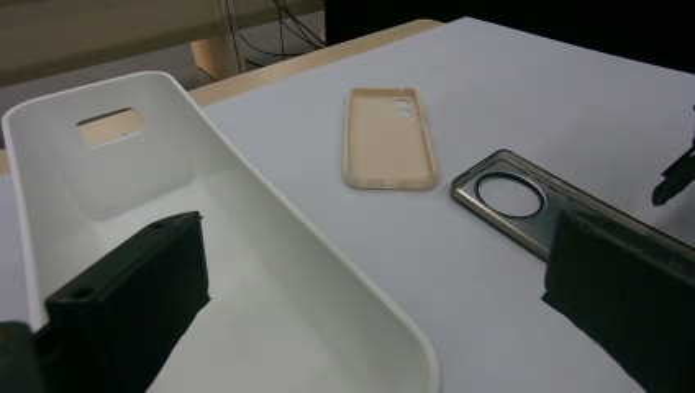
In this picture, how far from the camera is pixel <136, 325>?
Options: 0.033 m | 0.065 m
0.065 m
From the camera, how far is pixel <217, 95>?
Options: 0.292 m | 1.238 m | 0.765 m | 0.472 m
0.472 m
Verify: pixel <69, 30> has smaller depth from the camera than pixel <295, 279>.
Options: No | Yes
No
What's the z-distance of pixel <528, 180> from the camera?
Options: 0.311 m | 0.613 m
0.311 m
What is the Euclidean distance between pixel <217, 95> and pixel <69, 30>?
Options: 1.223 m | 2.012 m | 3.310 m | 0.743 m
1.223 m
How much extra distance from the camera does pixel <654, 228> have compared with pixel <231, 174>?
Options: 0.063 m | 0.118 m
0.063 m
